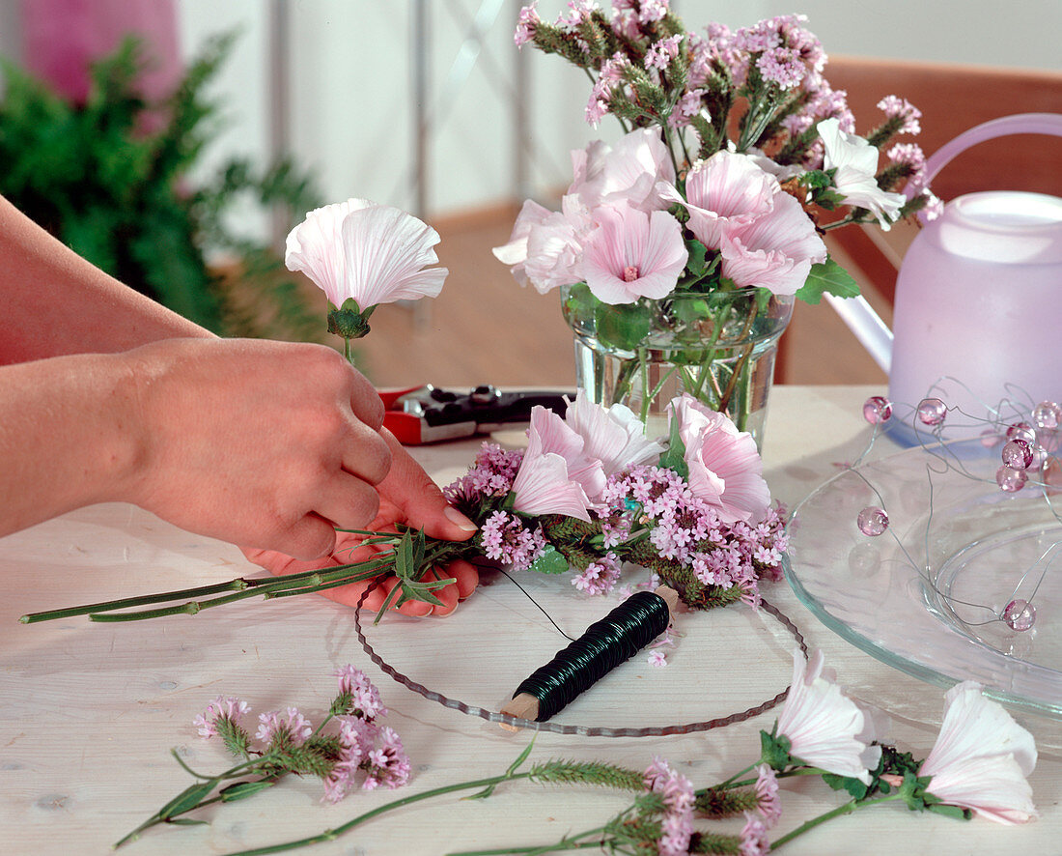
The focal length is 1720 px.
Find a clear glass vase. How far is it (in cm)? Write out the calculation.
Pixel: (679, 352)
Opposite edges: (574, 344), (774, 356)
Apparent span = √((774 - 574)² + (356 - 344)²) = 200 px
True span ≈ 8.5 cm
Depth = focal length · true span / apparent span = 1720 · 8.5 / 200 = 73.1 cm
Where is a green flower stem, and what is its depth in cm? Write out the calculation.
Pixel: (179, 594)
Opposite edges: (19, 620), (382, 562)
Apparent span = √((382 - 19)² + (620 - 562)²) = 368 px
True span ≈ 14.1 cm
Depth = focal length · true span / apparent span = 1720 · 14.1 / 368 = 65.9 cm
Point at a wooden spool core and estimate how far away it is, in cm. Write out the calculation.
Pixel: (531, 703)
Opposite edges: (501, 727), (678, 592)
Apparent span = √((678 - 501)² + (727 - 592)²) = 223 px
True span ≈ 7.8 cm
Depth = focal length · true span / apparent span = 1720 · 7.8 / 223 = 60.2 cm
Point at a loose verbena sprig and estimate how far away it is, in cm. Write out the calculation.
Pixel: (293, 752)
Opposite edges: (115, 845), (391, 728)
Apparent span = √((391 - 115)² + (845 - 728)²) = 300 px
True span ≈ 10.1 cm
Depth = focal length · true span / apparent span = 1720 · 10.1 / 300 = 57.9 cm
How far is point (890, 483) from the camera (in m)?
0.775
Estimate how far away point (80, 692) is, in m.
0.630
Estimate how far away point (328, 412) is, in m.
0.609
